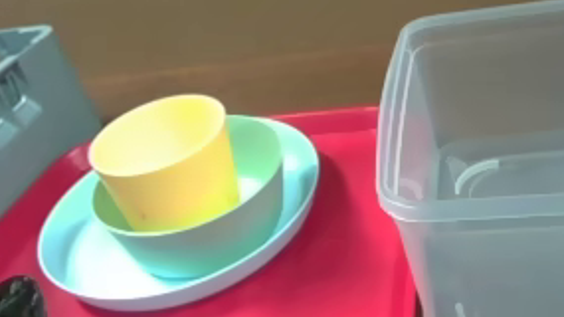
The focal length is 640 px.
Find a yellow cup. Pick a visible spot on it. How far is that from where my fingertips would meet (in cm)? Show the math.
Where the fingertips would meet: pixel (352, 309), depth: about 9.5 cm
Yellow cup: pixel (159, 153), depth: about 34.8 cm
Ahead = object depth - fingertip depth = 34.8 - 9.5 = 25.3 cm
Right of the fingertips: about -10.5 cm
Down from the fingertips: about 0.9 cm
Total distance = sqrt(ahead^2 + right^2 + down^2) = sqrt(25.3^2 + (-10.5)^2 + 0.9^2) = 27.4 cm
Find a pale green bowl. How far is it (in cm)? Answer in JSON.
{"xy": [190, 252], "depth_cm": 34.6}
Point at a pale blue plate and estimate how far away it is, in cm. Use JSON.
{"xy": [90, 266], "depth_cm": 39.6}
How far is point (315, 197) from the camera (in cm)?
42.5
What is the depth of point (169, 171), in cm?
32.3
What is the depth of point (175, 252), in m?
0.345
